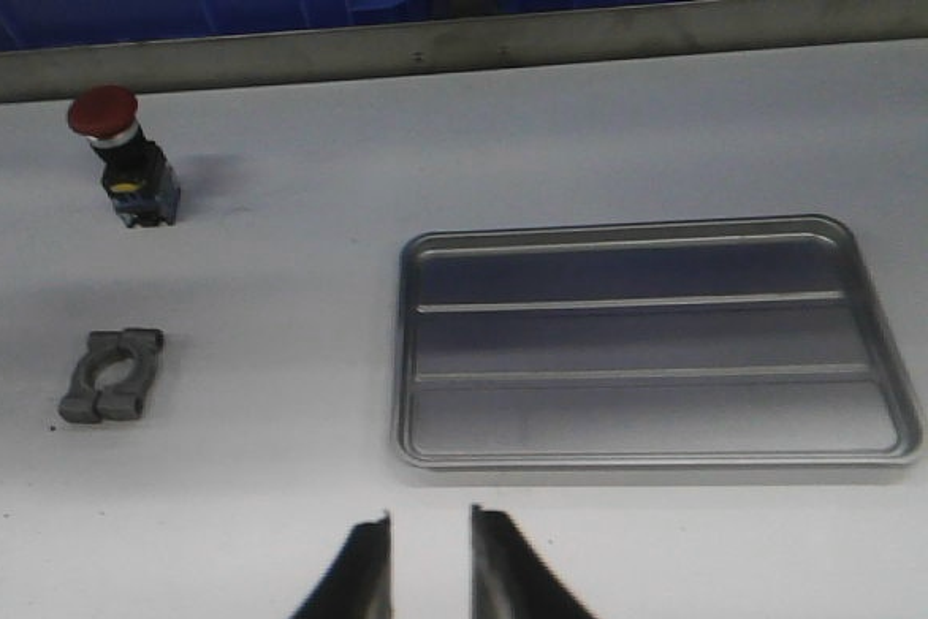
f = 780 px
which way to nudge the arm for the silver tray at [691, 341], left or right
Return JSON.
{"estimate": "right"}
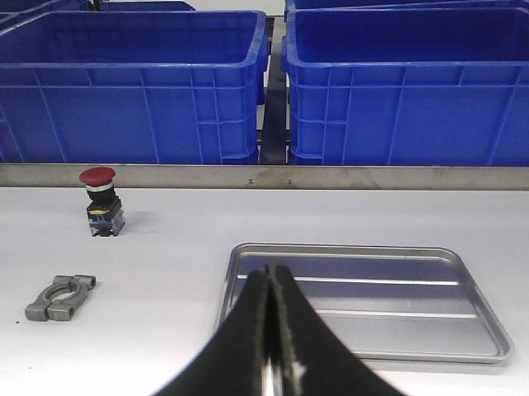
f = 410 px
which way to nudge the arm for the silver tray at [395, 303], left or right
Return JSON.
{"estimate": "right"}
